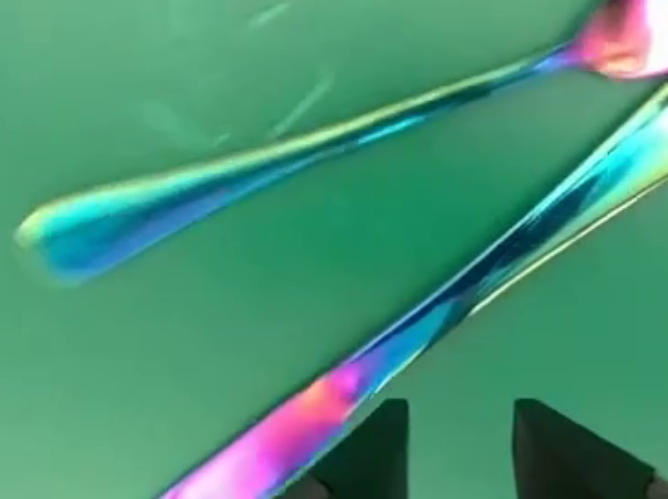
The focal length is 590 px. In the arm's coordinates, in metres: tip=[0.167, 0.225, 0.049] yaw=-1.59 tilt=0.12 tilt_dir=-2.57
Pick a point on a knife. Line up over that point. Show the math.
Knife: pixel (440, 304)
Spot straight below the gripper: (432, 298)
Error right in the picture ≈ 0.002 m
Error up in the picture ≈ -0.002 m
Picture right, in the arm's axes = (cos(yaw), sin(yaw)) = (cos(-1.59), sin(-1.59)) = (-0.019, -1.000)
Picture up, in the arm's axes = (-sin(yaw), cos(yaw)) = (1.000, -0.019)
Move = error right × picture right + error up × picture up = 0.002 × (-0.019, -1.000) + (-0.002) × (1.000, -0.019) = (-0.002, -0.002) m
Target = tip + move = (0.167, 0.225) + (-0.002, -0.002) = (0.165, 0.223) m
Distance to move = √((-0.002)² + (-0.002)²) = 0.003 m
Lined up before moving (within 0.02 m)? 0.003 < 0.02, so yes
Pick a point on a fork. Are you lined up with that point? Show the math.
Fork: pixel (312, 148)
Spot straight below the gripper: (432, 298)
Error right in the picture ≈ -0.029 m
Error up in the picture ≈ 0.038 m
Picture right, in the arm's axes = (cos(yaw), sin(yaw)) = (cos(-1.59), sin(-1.59)) = (-0.019, -1.000)
Picture up, in the arm's axes = (-sin(yaw), cos(yaw)) = (1.000, -0.019)
Move = error right × picture right + error up × picture up = -0.029 × (-0.019, -1.000) + 0.038 × (1.000, -0.019) = (0.039, 0.028) m
Target = tip + move = (0.167, 0.225) + (0.039, 0.028) = (0.206, 0.253) m
Distance to move = √(0.039² + 0.028²) = 0.048 m
Lined up (within 0.02 m)? 0.048 ≥ 0.02, so no
